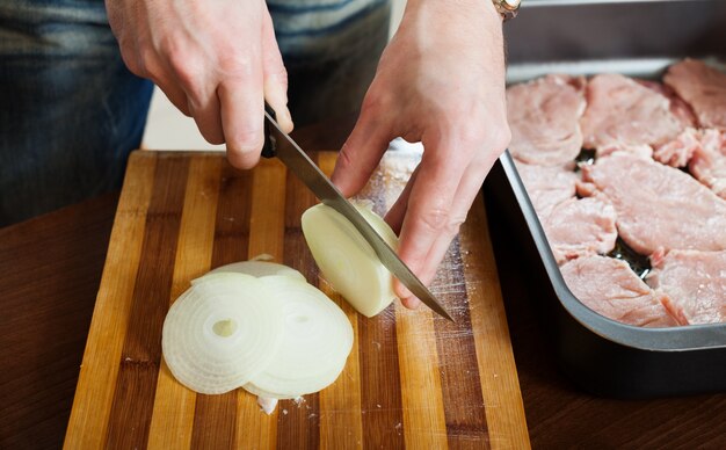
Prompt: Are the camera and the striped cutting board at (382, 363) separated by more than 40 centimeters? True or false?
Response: true

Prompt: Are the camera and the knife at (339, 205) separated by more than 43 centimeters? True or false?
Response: true

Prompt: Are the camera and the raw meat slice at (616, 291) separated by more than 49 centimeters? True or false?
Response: true

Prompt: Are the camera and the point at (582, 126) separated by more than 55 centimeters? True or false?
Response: true

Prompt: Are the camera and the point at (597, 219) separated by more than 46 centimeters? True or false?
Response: true

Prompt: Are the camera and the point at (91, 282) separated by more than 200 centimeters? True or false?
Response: false

